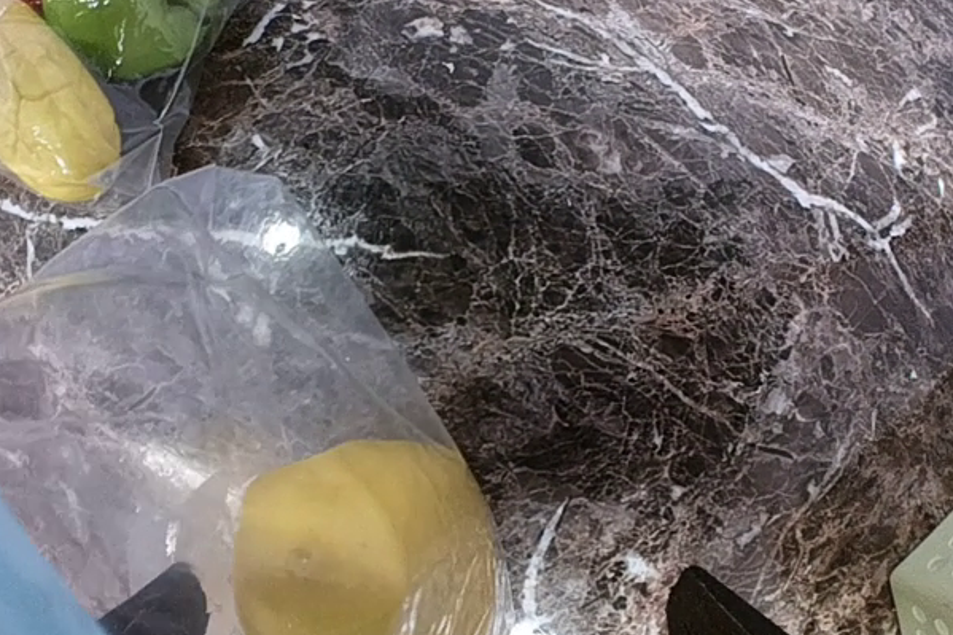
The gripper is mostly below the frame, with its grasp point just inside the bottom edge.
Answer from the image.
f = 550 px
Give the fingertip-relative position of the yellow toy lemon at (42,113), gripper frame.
13.6cm to the left / 9.2cm up / 9.9cm forward
